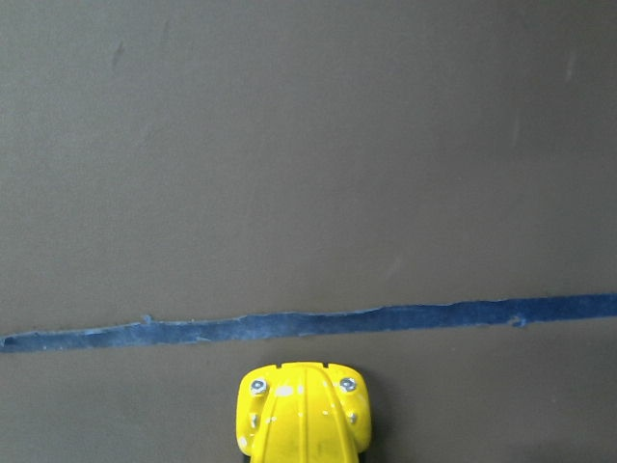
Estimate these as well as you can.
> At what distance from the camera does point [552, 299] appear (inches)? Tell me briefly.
Point [552, 299] appears at a camera distance of 7.0 inches.
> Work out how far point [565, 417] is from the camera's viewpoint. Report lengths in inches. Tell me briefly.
From where the picture was taken, point [565, 417] is about 7.0 inches away.
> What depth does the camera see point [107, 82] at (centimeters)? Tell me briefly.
From the viewpoint of this photo, point [107, 82] is 17.1 centimeters away.
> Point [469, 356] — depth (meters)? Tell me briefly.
Measured from the camera, point [469, 356] is 0.177 meters away.
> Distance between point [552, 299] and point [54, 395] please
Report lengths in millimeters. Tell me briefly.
The distance separating point [552, 299] and point [54, 395] is roughly 200 millimeters.
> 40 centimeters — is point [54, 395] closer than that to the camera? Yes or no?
Yes.
